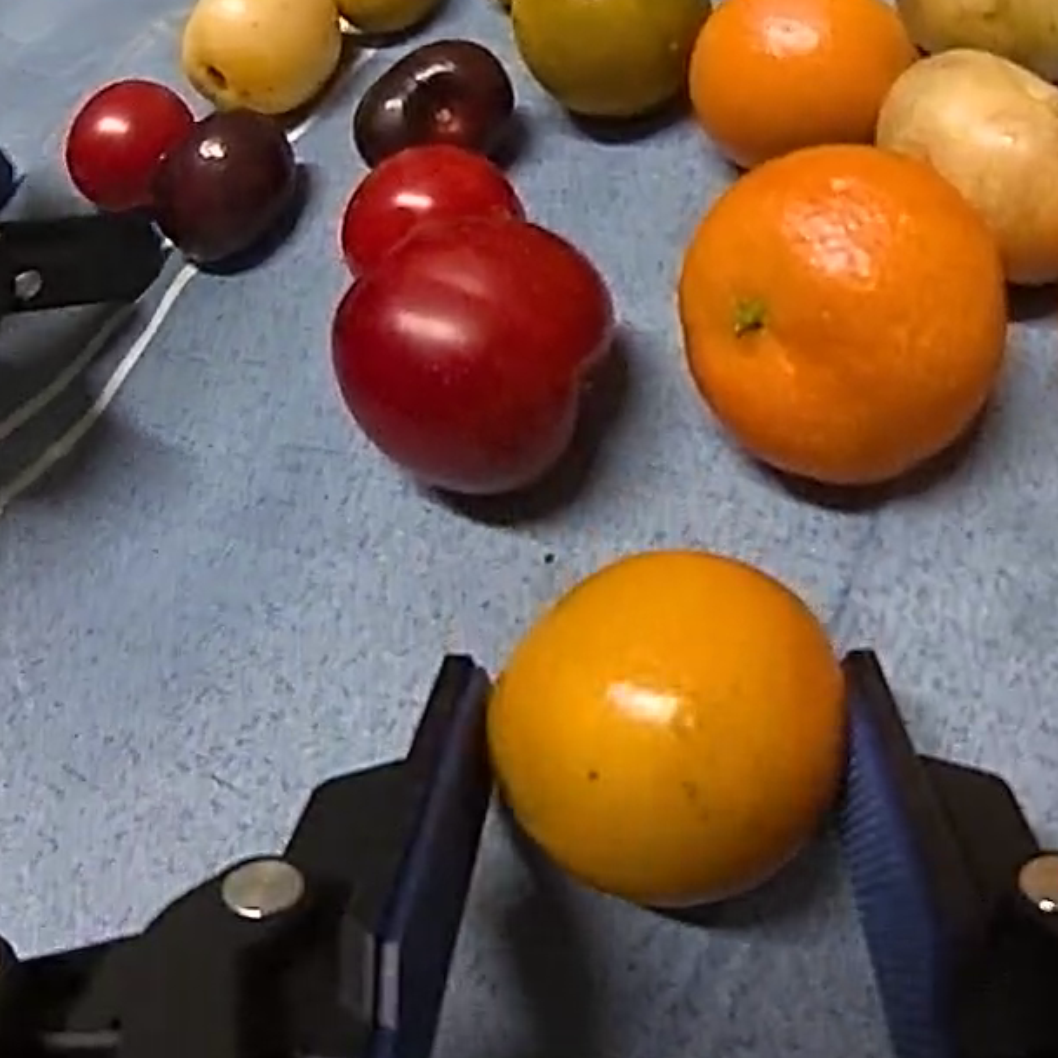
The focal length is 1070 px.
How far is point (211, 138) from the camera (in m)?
0.194
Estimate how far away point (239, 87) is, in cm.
22.2
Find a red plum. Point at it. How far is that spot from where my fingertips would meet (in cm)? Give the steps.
Where the fingertips would meet: pixel (675, 710), depth ≈ 12.9 cm
Red plum: pixel (472, 355), depth ≈ 13.7 cm
Ahead = object depth - fingertip depth = 13.7 - 12.9 = 0.8 cm
Right of the fingertips ≈ -2.6 cm
Down from the fingertips ≈ -4.4 cm
Total distance = √(ahead² + right² + down²) = √(0.8² + (-2.6)² + (-4.4)²) = 5.2 cm
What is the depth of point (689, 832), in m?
0.097
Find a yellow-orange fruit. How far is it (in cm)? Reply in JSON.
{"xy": [662, 728], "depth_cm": 9.8}
